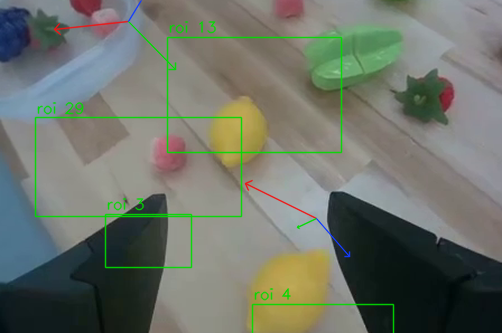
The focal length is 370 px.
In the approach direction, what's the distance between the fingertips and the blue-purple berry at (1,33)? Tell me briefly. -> Still 26.0 centimeters.
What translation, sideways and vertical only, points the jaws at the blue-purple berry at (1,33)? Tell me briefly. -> Translate 21.2 centimeters to the left and 3.4 centimeters up.
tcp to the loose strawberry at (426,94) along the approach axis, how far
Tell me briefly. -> 15.9 centimeters or so.
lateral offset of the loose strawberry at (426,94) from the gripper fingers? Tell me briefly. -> Should be 14.0 centimeters to the right.
